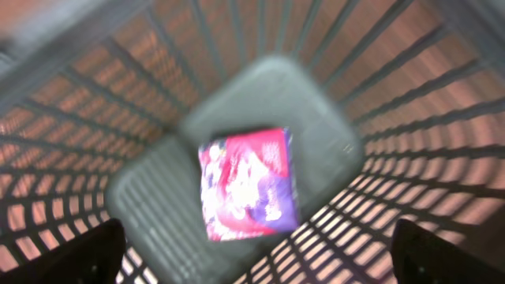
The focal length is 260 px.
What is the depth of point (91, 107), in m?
0.231
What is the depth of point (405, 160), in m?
0.290
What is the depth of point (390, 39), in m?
0.229
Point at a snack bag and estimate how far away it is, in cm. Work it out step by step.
Position in the image: (248, 178)
Opposite edges: (243, 134), (252, 237)
Apparent size = √((252 − 243)² + (237 − 134)²) = 103 px
Actual size ≈ 13.8 cm
Distance = focal length × actual size / apparent size = 260 × 13.8 / 103 = 34.8 cm
